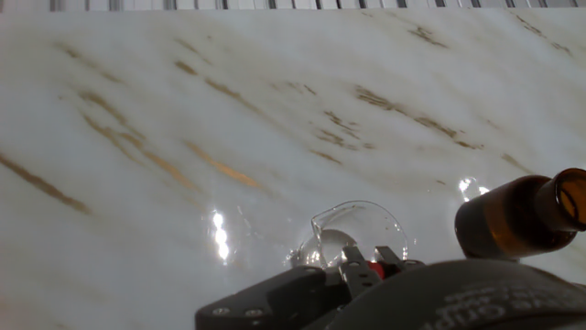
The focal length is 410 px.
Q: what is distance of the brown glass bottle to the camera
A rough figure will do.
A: roughly 285 millimeters
